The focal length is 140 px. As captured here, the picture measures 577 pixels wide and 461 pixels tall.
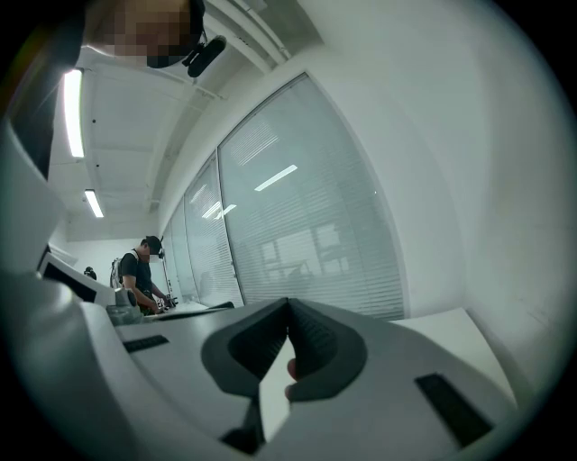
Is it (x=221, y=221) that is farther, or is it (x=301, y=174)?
(x=221, y=221)

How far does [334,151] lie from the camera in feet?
1.992

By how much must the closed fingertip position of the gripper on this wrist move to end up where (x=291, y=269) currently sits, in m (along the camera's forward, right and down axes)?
(0.638, 0.020, 0.173)

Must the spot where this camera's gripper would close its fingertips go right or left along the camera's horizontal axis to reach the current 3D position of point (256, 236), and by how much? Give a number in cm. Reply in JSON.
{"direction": "left", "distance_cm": 21.0}

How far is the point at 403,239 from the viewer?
1.508 feet

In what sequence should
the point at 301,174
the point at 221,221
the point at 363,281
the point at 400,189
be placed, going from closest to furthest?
1. the point at 400,189
2. the point at 363,281
3. the point at 301,174
4. the point at 221,221

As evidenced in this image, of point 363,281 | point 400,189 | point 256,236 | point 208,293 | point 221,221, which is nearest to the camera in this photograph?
point 400,189

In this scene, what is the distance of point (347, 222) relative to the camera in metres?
0.590

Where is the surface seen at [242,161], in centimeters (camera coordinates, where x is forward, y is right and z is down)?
(95.8, -35.8, -52.6)

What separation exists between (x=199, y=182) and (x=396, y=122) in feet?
5.961

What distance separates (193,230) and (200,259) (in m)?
0.381

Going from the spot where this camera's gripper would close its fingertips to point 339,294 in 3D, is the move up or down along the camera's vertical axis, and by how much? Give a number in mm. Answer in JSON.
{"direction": "down", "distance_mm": 267}

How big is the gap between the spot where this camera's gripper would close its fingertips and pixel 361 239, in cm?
55.7

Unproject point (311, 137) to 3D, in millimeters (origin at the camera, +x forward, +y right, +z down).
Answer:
(669, 123, -515)

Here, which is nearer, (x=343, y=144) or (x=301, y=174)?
(x=343, y=144)

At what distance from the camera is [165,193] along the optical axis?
8.271 feet

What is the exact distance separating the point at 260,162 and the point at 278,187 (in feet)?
0.858

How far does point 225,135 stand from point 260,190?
2.661 ft

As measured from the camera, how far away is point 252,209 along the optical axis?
896 millimetres

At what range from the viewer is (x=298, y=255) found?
2.367ft

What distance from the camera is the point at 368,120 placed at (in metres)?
0.499

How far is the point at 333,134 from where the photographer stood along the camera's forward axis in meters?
0.606

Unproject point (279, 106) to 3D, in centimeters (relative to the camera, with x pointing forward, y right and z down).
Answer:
(78.6, -7.5, -89.2)

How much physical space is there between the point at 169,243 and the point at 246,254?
103.03 inches

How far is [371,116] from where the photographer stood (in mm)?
487

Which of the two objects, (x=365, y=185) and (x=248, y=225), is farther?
(x=248, y=225)

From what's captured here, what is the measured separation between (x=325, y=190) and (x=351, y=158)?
20.2 centimetres
